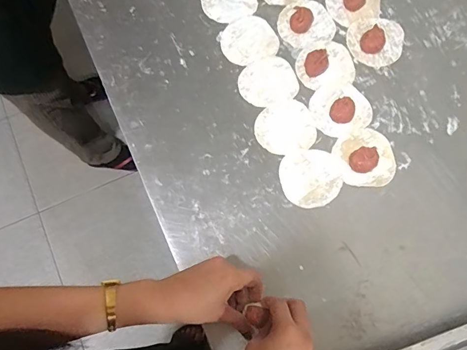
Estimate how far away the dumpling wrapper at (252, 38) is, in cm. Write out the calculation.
Edges: (221, 50), (273, 30)
True size ≈ 8.4 cm
Apparent size = √((273 - 221)² + (50 - 30)²) = 56 px
Focal length ≈ 390 px
Distance = focal length × true size / apparent size = 390 × 8.4 / 56 = 58.5 cm
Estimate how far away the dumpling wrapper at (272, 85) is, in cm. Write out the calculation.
Edges: (238, 91), (295, 73)
True size ≈ 8.5 cm
Apparent size = √((295 - 238)² + (91 - 73)²) = 60 px
Distance = focal length × true size / apparent size = 390 × 8.5 / 60 = 55.2 cm
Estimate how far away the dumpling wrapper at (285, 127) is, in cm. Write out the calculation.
Edges: (253, 129), (316, 129)
True size ≈ 8.7 cm
Apparent size = 316 - 253 = 63 px
Distance = focal length × true size / apparent size = 390 × 8.7 / 63 = 53.9 cm
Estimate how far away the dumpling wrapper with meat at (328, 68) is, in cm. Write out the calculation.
Edges: (294, 65), (354, 65)
True size ≈ 8.6 cm
Apparent size = 354 - 294 = 60 px
Distance = focal length × true size / apparent size = 390 × 8.6 / 60 = 55.9 cm
